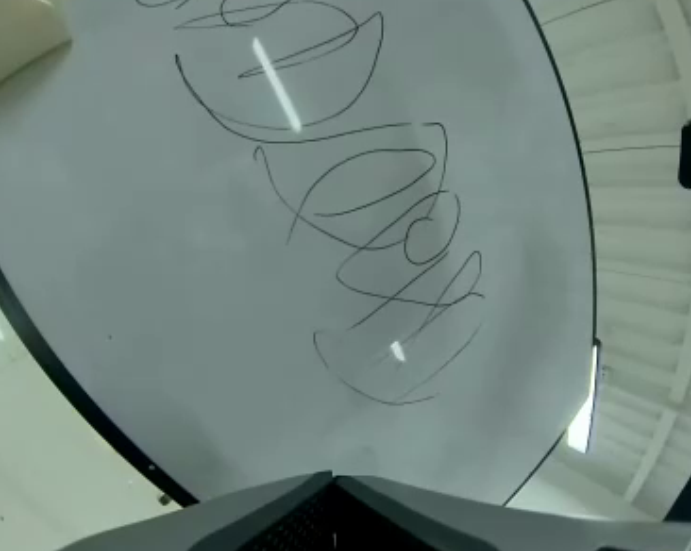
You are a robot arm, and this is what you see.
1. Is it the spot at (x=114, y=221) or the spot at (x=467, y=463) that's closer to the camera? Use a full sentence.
In the depth comparison of the spot at (x=114, y=221) and the spot at (x=467, y=463), the closer one is the spot at (x=114, y=221).
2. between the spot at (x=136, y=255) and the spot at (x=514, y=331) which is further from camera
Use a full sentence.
In this photo, of the spot at (x=136, y=255) and the spot at (x=514, y=331), the more distant one is the spot at (x=514, y=331).
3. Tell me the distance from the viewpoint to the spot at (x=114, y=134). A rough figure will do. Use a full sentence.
The photo places the spot at (x=114, y=134) at a depth of 18 centimeters.
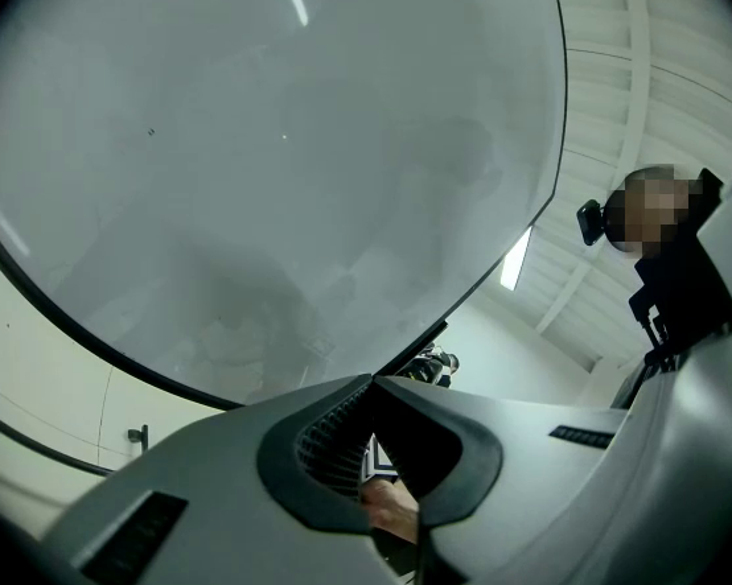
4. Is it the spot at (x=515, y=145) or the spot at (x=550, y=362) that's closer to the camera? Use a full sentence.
In the depth comparison of the spot at (x=515, y=145) and the spot at (x=550, y=362), the closer one is the spot at (x=515, y=145).
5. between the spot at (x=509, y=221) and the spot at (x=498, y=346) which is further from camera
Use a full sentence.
In this photo, of the spot at (x=509, y=221) and the spot at (x=498, y=346), the more distant one is the spot at (x=498, y=346).
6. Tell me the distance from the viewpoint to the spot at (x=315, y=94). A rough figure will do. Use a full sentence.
The photo places the spot at (x=315, y=94) at a depth of 9 centimeters.
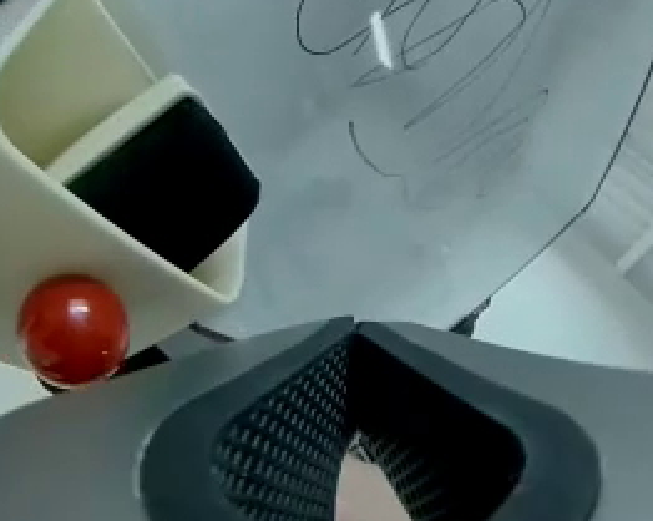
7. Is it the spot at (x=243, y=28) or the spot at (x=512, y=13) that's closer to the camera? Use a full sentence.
In the depth comparison of the spot at (x=243, y=28) and the spot at (x=512, y=13), the closer one is the spot at (x=243, y=28).
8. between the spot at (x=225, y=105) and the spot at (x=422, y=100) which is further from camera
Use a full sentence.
In this photo, of the spot at (x=225, y=105) and the spot at (x=422, y=100), the more distant one is the spot at (x=422, y=100).
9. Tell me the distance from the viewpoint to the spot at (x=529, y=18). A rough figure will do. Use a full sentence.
The photo places the spot at (x=529, y=18) at a depth of 24 centimeters.
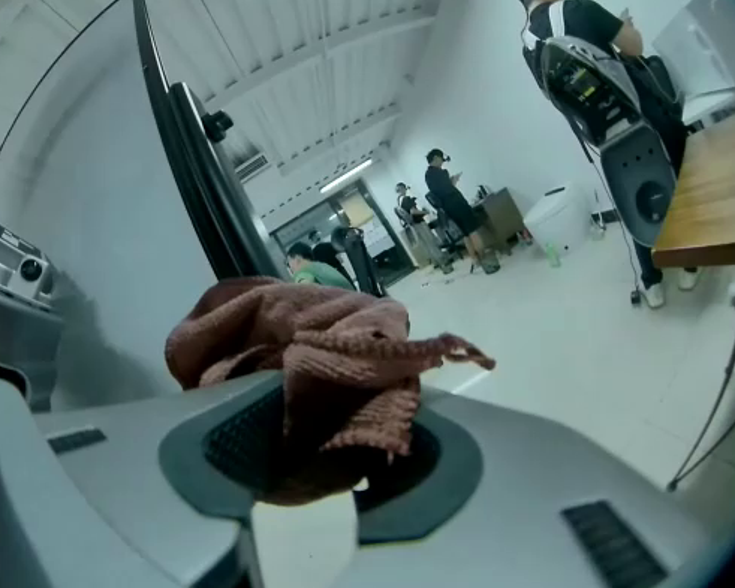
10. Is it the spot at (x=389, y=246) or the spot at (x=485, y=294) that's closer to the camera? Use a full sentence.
In the depth comparison of the spot at (x=389, y=246) and the spot at (x=485, y=294), the closer one is the spot at (x=485, y=294).
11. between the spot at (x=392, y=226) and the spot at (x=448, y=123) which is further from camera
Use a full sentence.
In this photo, of the spot at (x=392, y=226) and the spot at (x=448, y=123), the more distant one is the spot at (x=392, y=226).
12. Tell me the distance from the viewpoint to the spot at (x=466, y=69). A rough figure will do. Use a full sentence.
The photo places the spot at (x=466, y=69) at a depth of 168 centimeters.
